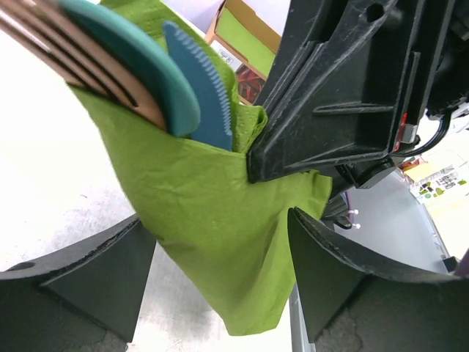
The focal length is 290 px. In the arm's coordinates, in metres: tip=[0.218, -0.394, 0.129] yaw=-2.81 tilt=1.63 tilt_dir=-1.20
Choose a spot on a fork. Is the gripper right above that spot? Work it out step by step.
Fork: pixel (42, 31)
Where the gripper would land: (223, 212)
Offset right in the picture ≈ -0.086 m
Offset up in the picture ≈ -0.026 m, ignoring height (the point only appears above the landing spot because of the viewpoint)
Picture right, in the arm's axes = (cos(yaw), sin(yaw)) = (cos(-2.81), sin(-2.81)) = (-0.946, -0.326)
Picture up, in the arm's axes = (-sin(yaw), cos(yaw)) = (0.326, -0.946)
Move = offset right × picture right + offset up × picture up = -0.086 × (-0.946, -0.326) + (-0.026) × (0.326, -0.946) = (0.073, 0.053) m
New position = tip + move = (0.218, -0.394) + (0.073, 0.053) = (0.291, -0.341) m
Length of the move = √(0.073² + 0.053²) = 0.090 m
Lined up (within 0.02 m)? 0.090 ≥ 0.02, so no
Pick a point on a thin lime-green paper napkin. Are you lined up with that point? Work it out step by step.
Thin lime-green paper napkin: pixel (218, 224)
Where the gripper would land: (223, 212)
Offset right in the picture ≈ -0.015 m
Offset up in the picture ≈ -0.023 m
Picture right, in the arm's axes = (cos(yaw), sin(yaw)) = (cos(-2.81), sin(-2.81)) = (-0.946, -0.326)
Picture up, in the arm's axes = (-sin(yaw), cos(yaw)) = (0.326, -0.946)
Move = offset right × picture right + offset up × picture up = -0.015 × (-0.946, -0.326) + (-0.023) × (0.326, -0.946) = (0.007, 0.027) m
New position = tip + move = (0.218, -0.394) + (0.007, 0.027) = (0.225, -0.367) m
Length of the move = √(0.007² + 0.027²) = 0.028 m
Lined up (within 0.02 m)? 0.028 ≥ 0.02, so no
